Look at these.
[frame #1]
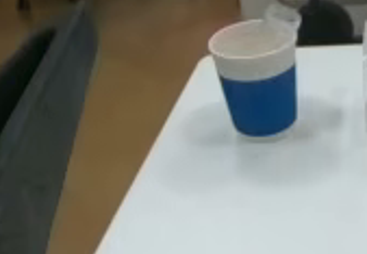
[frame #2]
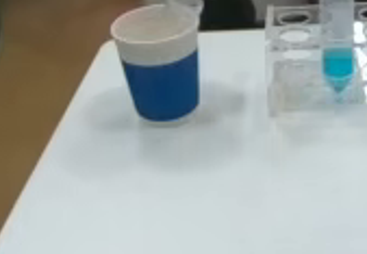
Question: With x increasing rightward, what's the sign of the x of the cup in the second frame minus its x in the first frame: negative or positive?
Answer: Negative

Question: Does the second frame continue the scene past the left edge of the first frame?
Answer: No

